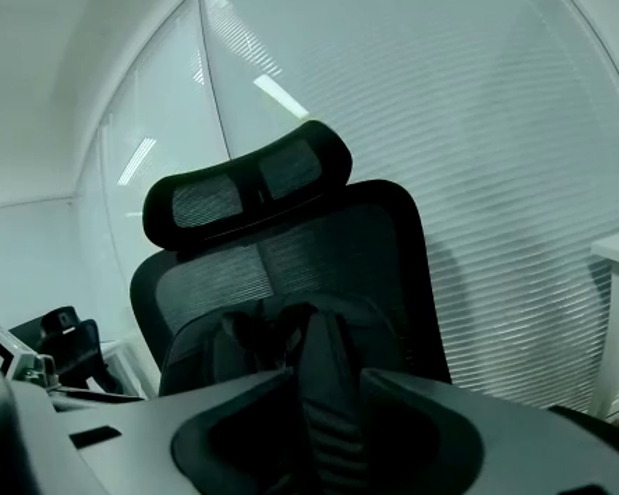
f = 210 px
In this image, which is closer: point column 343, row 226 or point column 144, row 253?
Point column 343, row 226

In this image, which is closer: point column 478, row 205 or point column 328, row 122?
Point column 478, row 205

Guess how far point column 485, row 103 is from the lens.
Roughly 0.342 metres

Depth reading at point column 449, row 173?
Roughly 0.406 metres

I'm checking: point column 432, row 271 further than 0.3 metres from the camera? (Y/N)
Y

